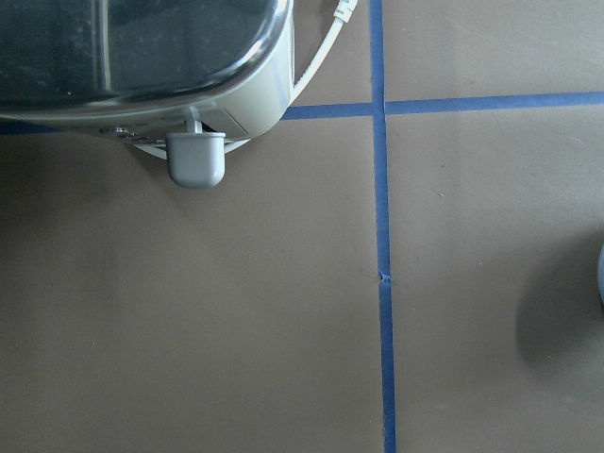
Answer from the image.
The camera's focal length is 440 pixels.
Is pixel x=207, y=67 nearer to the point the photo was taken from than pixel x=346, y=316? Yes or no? Yes.
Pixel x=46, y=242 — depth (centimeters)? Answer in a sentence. Looking through the camera, pixel x=46, y=242 is about 34.5 cm away.
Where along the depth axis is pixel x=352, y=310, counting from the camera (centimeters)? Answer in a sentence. The z-distance from the camera to pixel x=352, y=310 is 35.4 cm.
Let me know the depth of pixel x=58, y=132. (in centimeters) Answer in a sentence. In this image, the depth of pixel x=58, y=132 is roughly 33.7 cm.
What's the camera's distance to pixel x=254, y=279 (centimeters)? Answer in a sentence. Relative to the camera, pixel x=254, y=279 sits at a depth of 35.1 cm.
